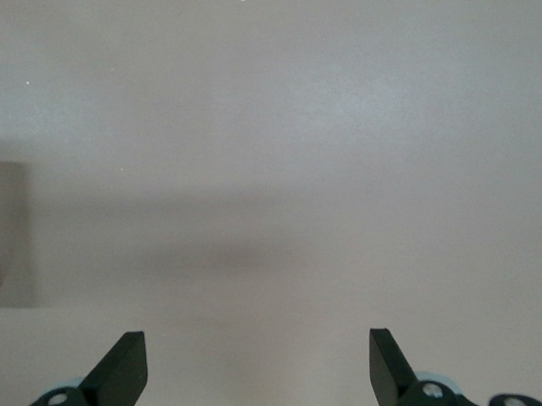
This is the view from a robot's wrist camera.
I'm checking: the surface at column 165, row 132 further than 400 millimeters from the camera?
yes
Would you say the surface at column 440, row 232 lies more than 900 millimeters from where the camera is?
no
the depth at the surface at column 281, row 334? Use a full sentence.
The range from the camera to the surface at column 281, row 334 is 650 millimeters.
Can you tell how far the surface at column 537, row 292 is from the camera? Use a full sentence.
Judging by eye, the surface at column 537, row 292 is 606 millimeters from the camera.
